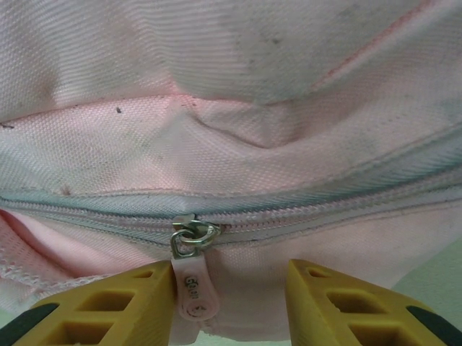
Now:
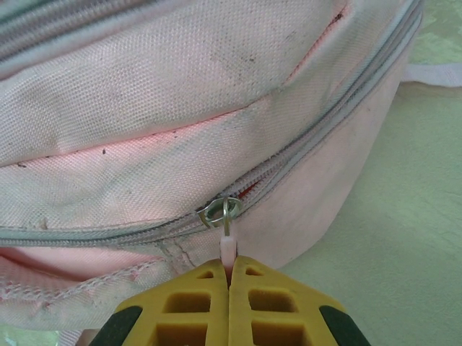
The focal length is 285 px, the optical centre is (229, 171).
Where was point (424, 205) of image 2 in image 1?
out of view
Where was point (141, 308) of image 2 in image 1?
on the gripper
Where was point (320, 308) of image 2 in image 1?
on the gripper
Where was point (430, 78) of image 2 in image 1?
out of view
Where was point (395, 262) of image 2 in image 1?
out of view
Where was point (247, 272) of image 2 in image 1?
on the gripper
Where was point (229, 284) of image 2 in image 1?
on the gripper
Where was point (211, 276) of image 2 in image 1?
on the gripper
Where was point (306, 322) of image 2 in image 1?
on the gripper
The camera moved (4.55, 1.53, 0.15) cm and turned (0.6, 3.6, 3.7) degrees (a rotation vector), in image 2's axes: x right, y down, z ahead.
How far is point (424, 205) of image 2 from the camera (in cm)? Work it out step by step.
Same point in image 1: out of view, so can't triangulate
Estimated depth ≈ 18.0 cm
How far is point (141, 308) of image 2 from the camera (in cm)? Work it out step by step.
Same point in image 1: it moves with the camera, so can't triangulate
Estimated depth ≈ 6.2 cm
